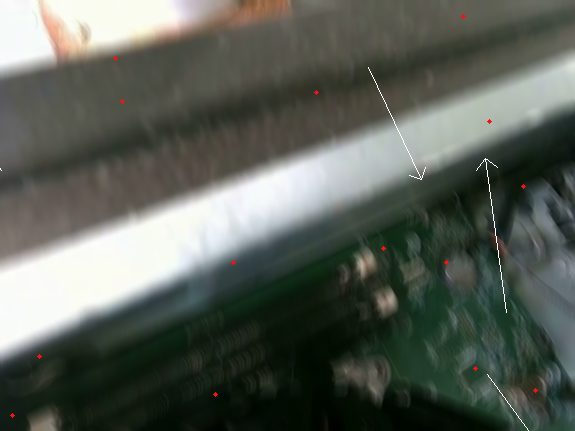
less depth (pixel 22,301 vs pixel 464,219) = pixel 22,301
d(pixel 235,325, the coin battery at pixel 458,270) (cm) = 12.2
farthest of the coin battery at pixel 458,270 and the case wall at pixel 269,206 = coin battery
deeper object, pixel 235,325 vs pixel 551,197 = pixel 551,197
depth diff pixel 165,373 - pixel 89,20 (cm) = -6.3
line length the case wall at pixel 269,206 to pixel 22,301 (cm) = 1.7
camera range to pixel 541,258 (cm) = 23.2
